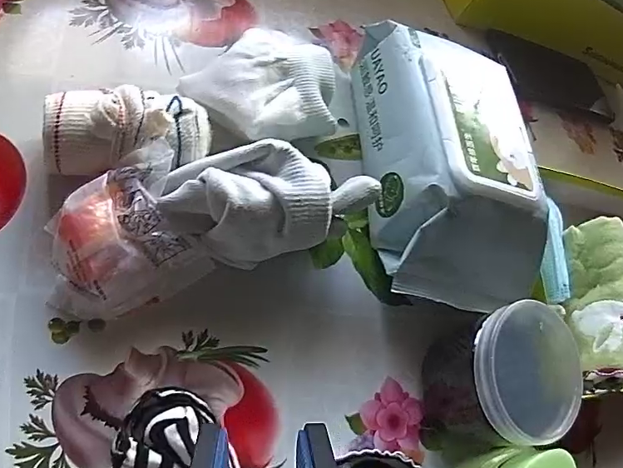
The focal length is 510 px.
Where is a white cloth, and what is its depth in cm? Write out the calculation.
Location: (258, 200)
Endpoints: (250, 143), (288, 251)
Span in pixels = √((288 - 250)² + (251 - 143)²) = 114 px
Real span ≈ 5.0 cm
Distance from the camera = focal length · real span / span in pixels = 510 · 5.0 / 114 = 22.4 cm
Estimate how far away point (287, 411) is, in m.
0.24
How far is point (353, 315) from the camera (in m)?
0.26
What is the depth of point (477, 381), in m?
0.21
